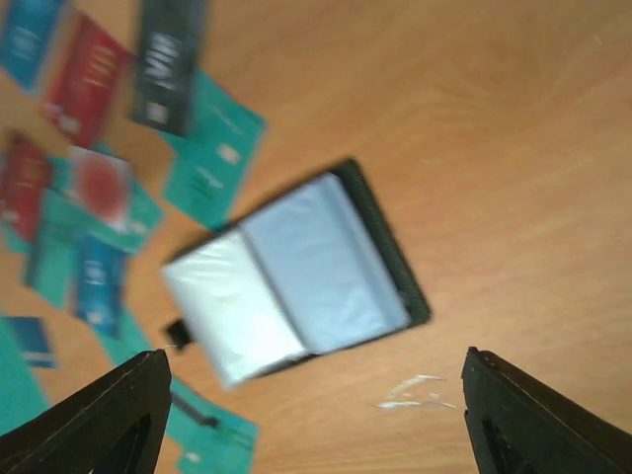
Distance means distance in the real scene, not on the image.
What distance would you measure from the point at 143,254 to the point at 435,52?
0.238 meters

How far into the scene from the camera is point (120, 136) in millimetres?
271

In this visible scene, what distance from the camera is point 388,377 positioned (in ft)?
0.802

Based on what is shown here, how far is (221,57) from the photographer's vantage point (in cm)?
23.0

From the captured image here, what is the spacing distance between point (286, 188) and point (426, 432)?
0.177 metres

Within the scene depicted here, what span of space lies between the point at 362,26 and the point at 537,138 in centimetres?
10.3

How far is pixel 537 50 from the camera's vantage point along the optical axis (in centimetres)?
17.5

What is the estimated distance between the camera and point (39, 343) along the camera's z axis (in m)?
0.368

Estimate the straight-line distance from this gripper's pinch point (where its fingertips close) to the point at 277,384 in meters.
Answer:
0.198

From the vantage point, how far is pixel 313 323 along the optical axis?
23.9 centimetres

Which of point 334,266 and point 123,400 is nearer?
point 123,400

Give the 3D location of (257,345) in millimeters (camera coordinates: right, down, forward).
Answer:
(-37, 73, 255)

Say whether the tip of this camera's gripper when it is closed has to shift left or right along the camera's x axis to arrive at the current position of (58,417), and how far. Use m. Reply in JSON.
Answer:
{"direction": "left", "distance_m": 0.042}

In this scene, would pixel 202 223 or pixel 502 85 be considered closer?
pixel 502 85

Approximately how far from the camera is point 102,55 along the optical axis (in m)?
0.260

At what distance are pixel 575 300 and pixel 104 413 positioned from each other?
0.699ft

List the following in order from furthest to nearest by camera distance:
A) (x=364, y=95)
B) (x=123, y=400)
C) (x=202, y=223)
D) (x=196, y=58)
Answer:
(x=202, y=223) > (x=196, y=58) > (x=364, y=95) > (x=123, y=400)

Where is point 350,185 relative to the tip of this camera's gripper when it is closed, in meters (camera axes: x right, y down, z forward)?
(0.020, -0.061, 0.123)

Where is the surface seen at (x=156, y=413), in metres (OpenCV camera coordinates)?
(-0.035, 0.040, 0.086)

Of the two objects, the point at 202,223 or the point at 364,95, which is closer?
the point at 364,95

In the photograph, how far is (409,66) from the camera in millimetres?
196

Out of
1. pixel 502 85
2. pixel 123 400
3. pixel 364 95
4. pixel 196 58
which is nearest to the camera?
pixel 123 400

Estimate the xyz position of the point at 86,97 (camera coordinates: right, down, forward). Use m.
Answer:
(-0.161, -0.097, 0.273)

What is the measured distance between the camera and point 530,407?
0.213ft

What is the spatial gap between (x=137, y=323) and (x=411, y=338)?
0.216 metres

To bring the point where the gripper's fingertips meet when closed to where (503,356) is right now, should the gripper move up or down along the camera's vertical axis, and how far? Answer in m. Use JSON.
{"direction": "down", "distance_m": 0.035}

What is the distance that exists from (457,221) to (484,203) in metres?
0.016
